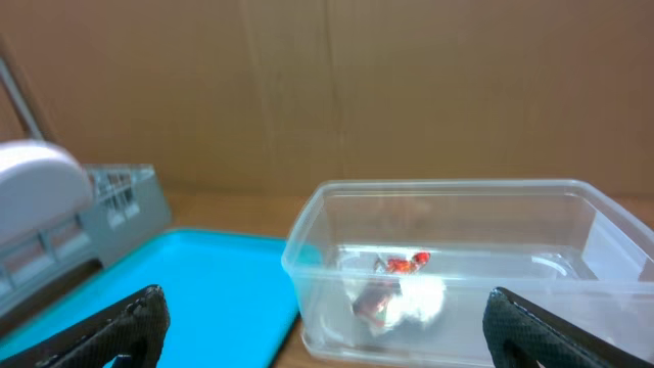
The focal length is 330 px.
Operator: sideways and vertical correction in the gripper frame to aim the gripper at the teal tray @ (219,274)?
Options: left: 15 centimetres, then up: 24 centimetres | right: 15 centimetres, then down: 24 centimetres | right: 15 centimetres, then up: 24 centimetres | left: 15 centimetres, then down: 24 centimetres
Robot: left: 15 centimetres, then down: 24 centimetres
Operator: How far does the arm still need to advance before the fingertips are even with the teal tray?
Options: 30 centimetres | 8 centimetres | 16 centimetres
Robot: 30 centimetres
